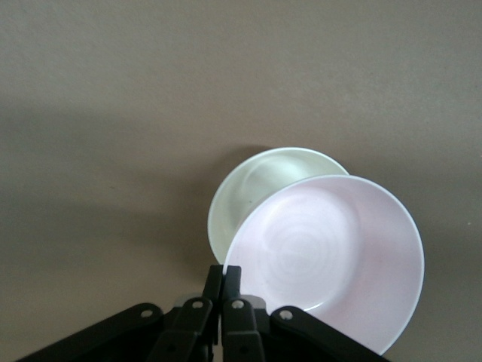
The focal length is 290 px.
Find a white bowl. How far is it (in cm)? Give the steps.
Position in the image: (252, 189)
Edge pixels: (207, 230), (318, 152)
Size in pixels = √((318 − 207)² + (230 − 152)²) = 136 px
Real size ≈ 11.4 cm
Depth = focal length × real size / size in pixels = 290 × 11.4 / 136 = 24.3 cm
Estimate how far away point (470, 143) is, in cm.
26.0
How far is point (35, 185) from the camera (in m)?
0.237
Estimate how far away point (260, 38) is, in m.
0.224
